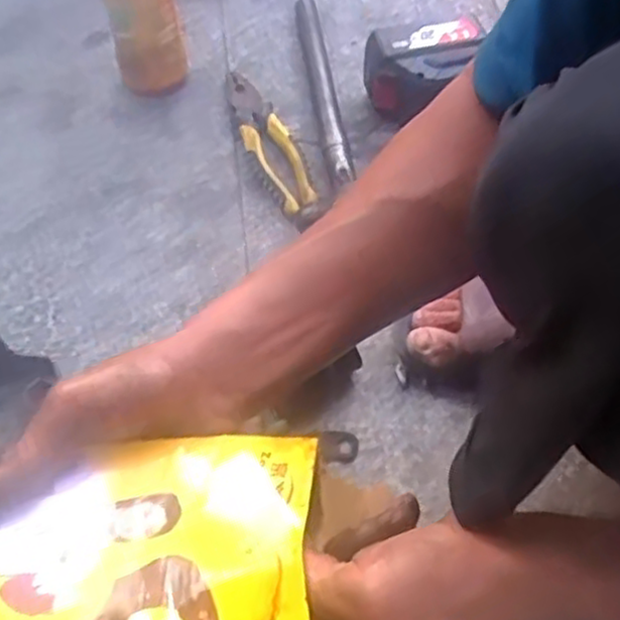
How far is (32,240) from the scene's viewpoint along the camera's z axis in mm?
653

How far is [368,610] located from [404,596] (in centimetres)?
1.5

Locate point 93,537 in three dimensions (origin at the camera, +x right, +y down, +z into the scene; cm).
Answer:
(-9.6, 10.1, 34.2)

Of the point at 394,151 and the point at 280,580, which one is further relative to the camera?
the point at 394,151

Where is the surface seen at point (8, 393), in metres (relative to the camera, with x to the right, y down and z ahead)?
(-0.221, 0.061, 0.565)

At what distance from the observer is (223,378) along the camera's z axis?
36.9 cm

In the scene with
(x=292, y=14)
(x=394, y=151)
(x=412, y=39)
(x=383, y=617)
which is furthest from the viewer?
(x=292, y=14)

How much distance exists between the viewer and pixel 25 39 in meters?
0.764

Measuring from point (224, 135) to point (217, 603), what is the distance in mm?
491

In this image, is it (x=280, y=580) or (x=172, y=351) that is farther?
(x=172, y=351)

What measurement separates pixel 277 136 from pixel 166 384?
0.378 m

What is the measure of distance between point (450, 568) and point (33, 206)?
0.520m

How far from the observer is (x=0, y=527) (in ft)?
1.145

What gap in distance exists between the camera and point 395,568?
29.4 centimetres

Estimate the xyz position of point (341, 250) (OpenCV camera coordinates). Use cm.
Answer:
(1.6, -3.0, 37.3)

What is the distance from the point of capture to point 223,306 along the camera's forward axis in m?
0.374

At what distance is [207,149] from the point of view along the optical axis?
0.703 m

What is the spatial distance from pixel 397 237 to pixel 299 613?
0.178 metres

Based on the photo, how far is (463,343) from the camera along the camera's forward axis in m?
0.559

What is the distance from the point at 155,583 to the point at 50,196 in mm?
446

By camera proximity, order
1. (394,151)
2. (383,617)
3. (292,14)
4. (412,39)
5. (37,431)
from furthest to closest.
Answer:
(292,14) → (412,39) → (394,151) → (37,431) → (383,617)

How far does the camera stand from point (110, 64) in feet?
2.467

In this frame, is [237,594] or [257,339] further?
[257,339]
